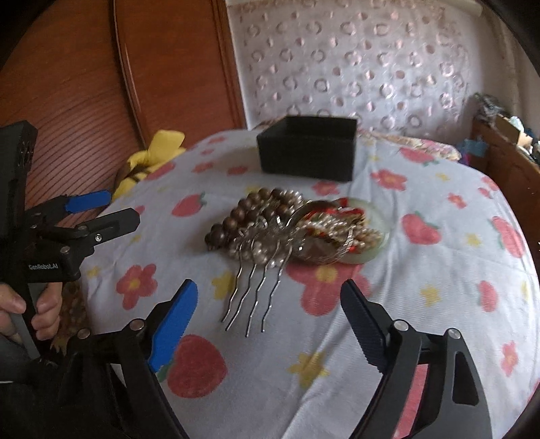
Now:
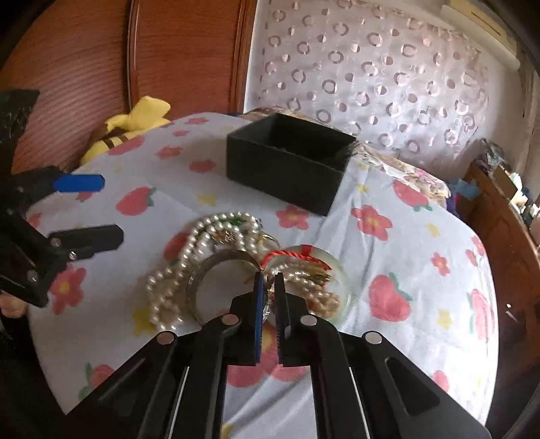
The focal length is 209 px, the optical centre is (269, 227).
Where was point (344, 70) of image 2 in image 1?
[330, 65]
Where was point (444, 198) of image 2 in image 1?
[455, 160]
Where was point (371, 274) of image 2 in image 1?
[400, 214]
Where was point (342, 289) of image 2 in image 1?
[379, 225]
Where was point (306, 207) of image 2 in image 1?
[334, 179]
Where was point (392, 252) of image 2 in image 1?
[412, 197]
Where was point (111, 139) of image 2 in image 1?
[136, 175]
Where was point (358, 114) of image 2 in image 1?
[356, 105]
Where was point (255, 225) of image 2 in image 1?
[299, 197]
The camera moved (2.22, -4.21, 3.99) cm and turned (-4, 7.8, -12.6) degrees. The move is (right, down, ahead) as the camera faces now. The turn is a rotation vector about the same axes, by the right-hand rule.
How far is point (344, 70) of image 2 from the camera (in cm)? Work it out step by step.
Match in image 1: (330, 65)
Lens distortion: too large to triangulate
Depth by eye ≈ 138.8 cm
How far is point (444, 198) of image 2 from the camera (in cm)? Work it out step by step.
Match in image 1: (455, 160)
Lens distortion: too large to triangulate
Depth by eye ≈ 83.3 cm
